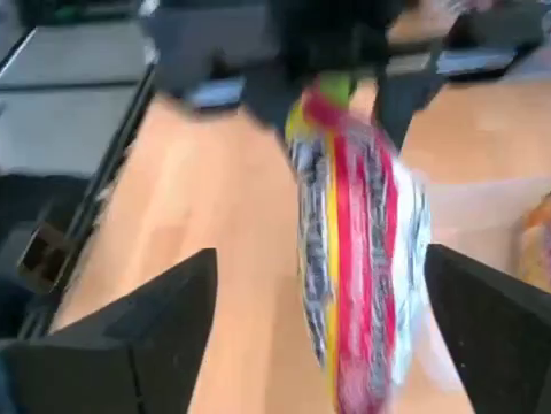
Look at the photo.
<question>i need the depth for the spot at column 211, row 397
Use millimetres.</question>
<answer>Depth: 272 millimetres.</answer>
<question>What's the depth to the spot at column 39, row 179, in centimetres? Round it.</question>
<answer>About 58 centimetres.</answer>
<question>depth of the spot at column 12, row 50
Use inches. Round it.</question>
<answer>It's 84 inches away.</answer>
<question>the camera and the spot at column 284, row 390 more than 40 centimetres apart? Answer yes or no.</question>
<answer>no</answer>
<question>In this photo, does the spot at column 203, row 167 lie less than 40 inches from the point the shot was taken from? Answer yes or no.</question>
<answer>yes</answer>
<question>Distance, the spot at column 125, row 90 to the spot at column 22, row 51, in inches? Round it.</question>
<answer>About 35 inches, straight-line.</answer>
